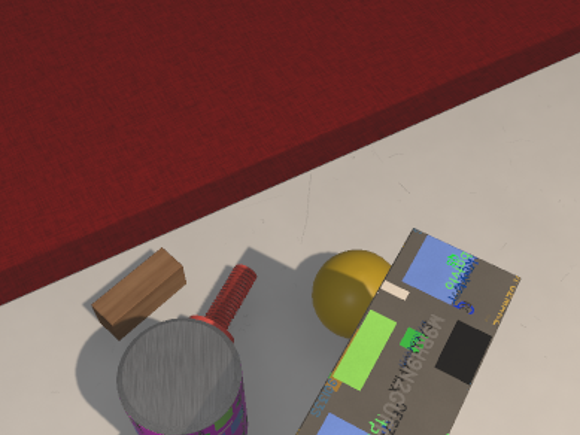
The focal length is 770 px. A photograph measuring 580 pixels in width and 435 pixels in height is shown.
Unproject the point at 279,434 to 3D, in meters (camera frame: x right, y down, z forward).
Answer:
(-0.007, 0.155, 0.545)

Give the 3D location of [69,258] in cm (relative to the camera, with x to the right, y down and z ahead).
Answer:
(-47.0, 8.8, 165.9)

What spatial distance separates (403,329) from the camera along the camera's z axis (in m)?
0.346

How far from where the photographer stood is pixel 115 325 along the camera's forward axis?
1.845 ft

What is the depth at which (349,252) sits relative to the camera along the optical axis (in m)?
0.560

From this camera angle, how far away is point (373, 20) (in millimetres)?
2058

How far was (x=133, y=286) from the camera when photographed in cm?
57.4

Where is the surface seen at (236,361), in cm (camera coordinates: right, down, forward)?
(-3.2, 8.6, 46.0)

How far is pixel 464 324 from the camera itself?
0.348 m

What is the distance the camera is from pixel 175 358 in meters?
0.459

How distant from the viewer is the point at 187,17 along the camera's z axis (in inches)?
80.86

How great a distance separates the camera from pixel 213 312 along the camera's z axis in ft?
1.866
